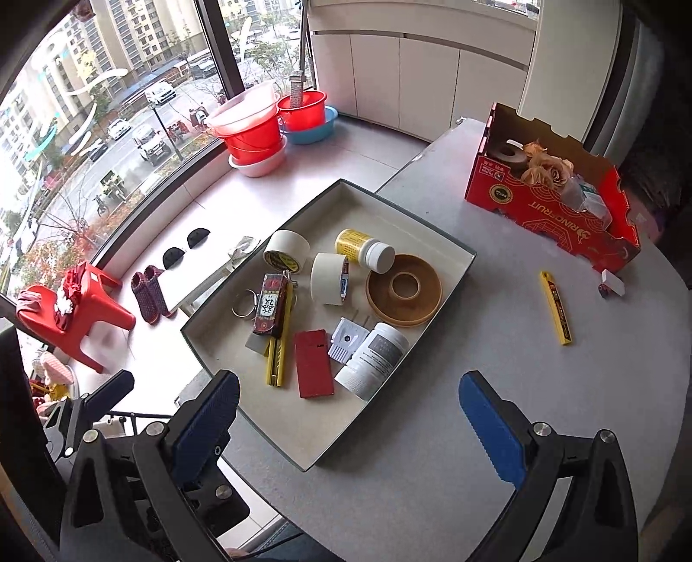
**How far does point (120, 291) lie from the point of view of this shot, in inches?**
40.5

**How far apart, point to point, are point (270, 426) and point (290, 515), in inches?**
4.0

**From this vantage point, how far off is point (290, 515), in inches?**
7.8

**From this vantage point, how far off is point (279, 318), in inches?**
10.4

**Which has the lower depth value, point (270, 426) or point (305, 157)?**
point (270, 426)

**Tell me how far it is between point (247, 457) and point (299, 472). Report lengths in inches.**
2.3

